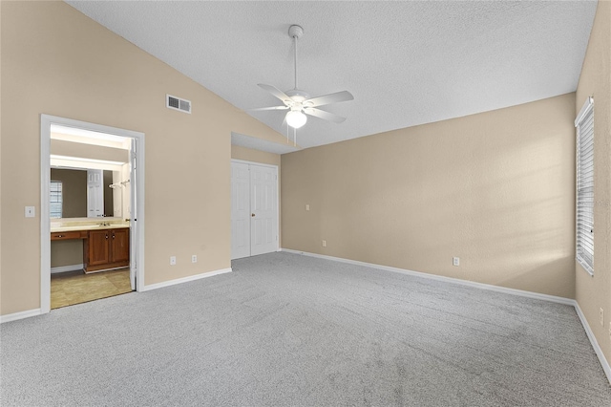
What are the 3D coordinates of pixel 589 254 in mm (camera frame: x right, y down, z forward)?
(2942, 529, 2707)

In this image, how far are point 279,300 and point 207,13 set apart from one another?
3.55m

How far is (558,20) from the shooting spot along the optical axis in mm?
2400

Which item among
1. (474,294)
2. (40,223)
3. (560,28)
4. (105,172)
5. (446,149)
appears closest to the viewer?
(560,28)

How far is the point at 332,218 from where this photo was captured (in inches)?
232

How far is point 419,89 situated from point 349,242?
3.16 meters

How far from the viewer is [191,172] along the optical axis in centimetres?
435

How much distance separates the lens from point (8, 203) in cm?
283

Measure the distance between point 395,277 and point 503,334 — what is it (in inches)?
79.2

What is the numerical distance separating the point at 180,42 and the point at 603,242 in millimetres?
5002

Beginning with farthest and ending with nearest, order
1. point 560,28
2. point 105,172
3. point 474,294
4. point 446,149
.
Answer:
1. point 105,172
2. point 446,149
3. point 474,294
4. point 560,28

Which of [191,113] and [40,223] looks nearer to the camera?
[40,223]

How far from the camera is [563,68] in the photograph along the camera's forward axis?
115 inches

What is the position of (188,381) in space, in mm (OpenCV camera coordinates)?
(-830, 1263, 1854)

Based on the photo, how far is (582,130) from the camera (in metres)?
3.00

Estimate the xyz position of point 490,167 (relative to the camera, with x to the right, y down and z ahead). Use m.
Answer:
(2.74, -0.53, 3.87)

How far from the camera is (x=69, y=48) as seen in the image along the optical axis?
3201mm

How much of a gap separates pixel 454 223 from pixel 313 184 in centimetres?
310

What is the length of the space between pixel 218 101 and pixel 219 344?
3.95 m

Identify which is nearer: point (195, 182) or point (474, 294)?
point (474, 294)

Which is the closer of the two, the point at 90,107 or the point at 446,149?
the point at 90,107

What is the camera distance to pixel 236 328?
264cm

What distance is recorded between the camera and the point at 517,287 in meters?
3.66
